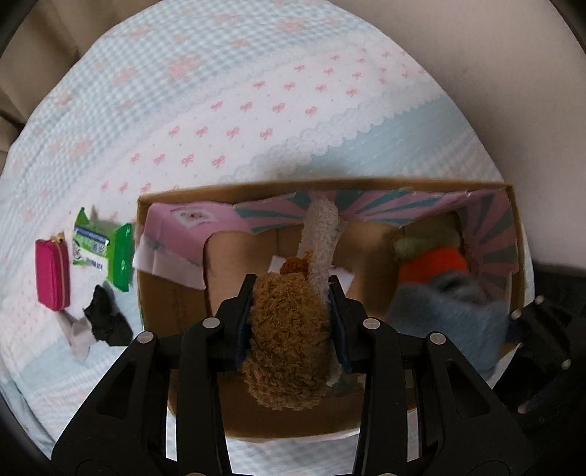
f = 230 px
**Question:** What's the length of the vector from the brown fuzzy sock at (286, 341) to the bow-print bedspread at (256, 110), in centimeters?
**Answer:** Just about 23.4 cm.

**Question:** How distant is the green wipes pack at (106, 249) from the open cardboard box at (176, 293), in centimeters?
**Answer:** About 10.6 cm apart.

**Question:** The bow-print bedspread at (256, 110) and the open cardboard box at (176, 293): which of them is farther from the lens?
**Answer:** The more distant is the bow-print bedspread.

**Question:** Is the brown fuzzy sock at (286, 341) nearer to the point the photo was taken from than the spot at pixel (377, 161)? True or false?
**Answer:** True.

**Question:** Of the spot at pixel (144, 368) and the spot at pixel (481, 232), which sits deeper in the scene?
**Answer:** The spot at pixel (481, 232) is the farther one.

**Question:** Is it the case that the spot at pixel (153, 201) lies farther from the camera than the spot at pixel (262, 223)? True or false?
**Answer:** False.

**Question:** If you measured straight from the spot at pixel (387, 221) to the spot at pixel (481, 232) with a ruler, what would you get, in centimeters?
**Answer:** Straight line: 10.6 cm.

